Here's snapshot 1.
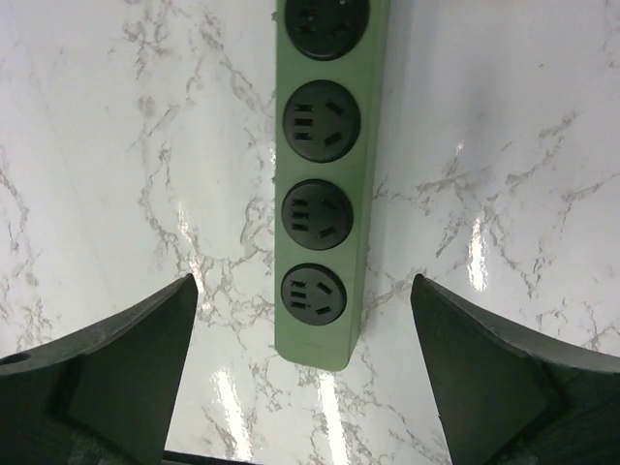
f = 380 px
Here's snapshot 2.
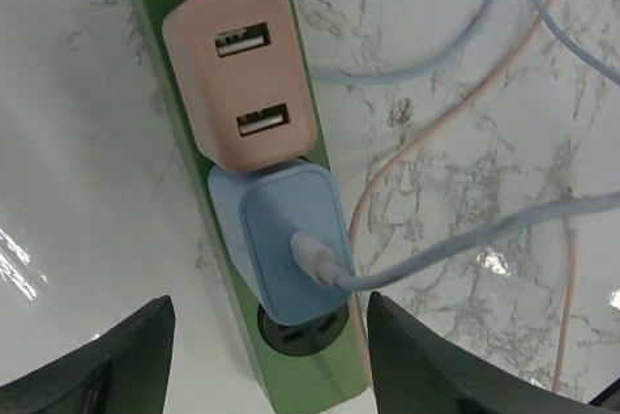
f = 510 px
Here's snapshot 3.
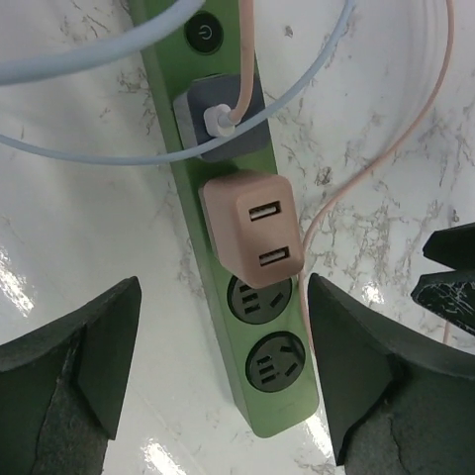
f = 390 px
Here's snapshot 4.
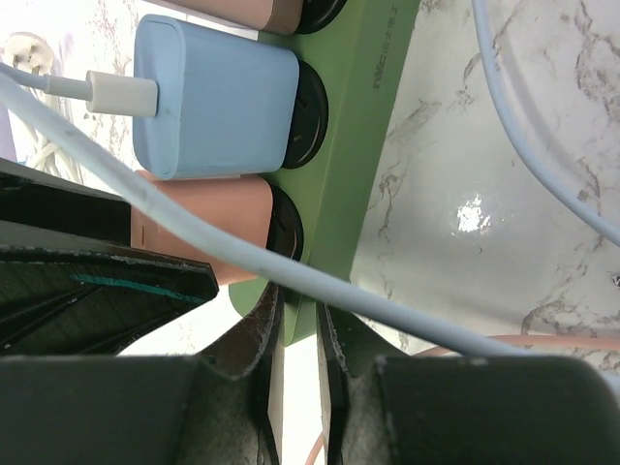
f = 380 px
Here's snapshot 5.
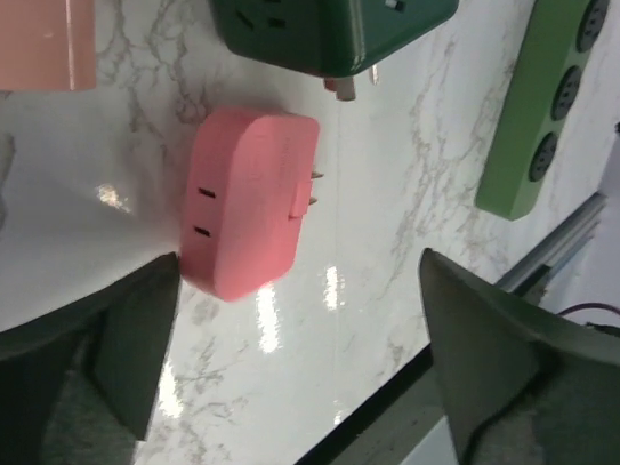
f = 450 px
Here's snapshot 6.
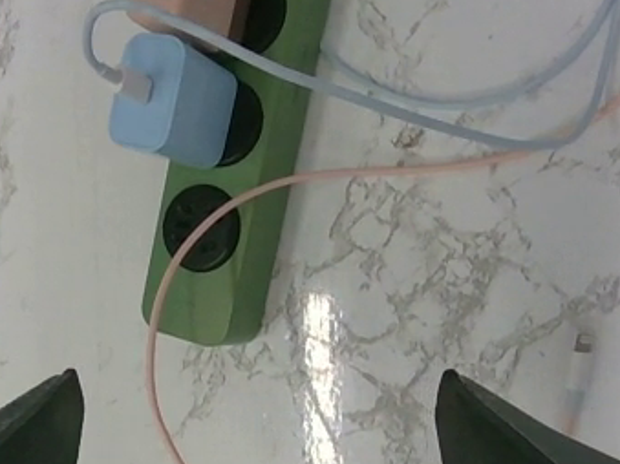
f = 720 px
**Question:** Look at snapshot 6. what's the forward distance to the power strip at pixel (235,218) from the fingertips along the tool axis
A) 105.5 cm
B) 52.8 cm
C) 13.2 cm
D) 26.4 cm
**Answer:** C)

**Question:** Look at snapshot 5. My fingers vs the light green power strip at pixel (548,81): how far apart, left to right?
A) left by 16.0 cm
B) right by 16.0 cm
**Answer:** B)

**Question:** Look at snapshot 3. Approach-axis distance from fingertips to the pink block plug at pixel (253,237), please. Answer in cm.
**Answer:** 0.9 cm

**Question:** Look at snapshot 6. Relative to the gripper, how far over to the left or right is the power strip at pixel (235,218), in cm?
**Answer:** left by 1.0 cm

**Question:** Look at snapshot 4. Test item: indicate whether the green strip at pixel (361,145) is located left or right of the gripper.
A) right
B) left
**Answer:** A)

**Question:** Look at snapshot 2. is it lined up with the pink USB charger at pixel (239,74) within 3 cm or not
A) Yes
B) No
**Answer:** B)

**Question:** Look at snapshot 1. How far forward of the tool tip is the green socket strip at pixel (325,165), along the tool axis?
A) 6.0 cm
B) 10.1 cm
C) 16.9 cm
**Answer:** A)

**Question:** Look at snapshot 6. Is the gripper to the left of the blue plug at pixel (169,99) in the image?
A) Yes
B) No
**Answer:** B)

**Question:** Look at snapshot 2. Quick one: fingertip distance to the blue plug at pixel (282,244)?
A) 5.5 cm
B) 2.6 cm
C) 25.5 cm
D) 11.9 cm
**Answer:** B)

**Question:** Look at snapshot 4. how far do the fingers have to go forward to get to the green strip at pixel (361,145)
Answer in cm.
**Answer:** 2.6 cm

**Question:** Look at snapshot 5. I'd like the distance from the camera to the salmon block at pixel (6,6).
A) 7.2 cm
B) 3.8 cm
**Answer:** A)

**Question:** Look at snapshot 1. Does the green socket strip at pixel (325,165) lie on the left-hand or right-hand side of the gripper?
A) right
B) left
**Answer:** A)

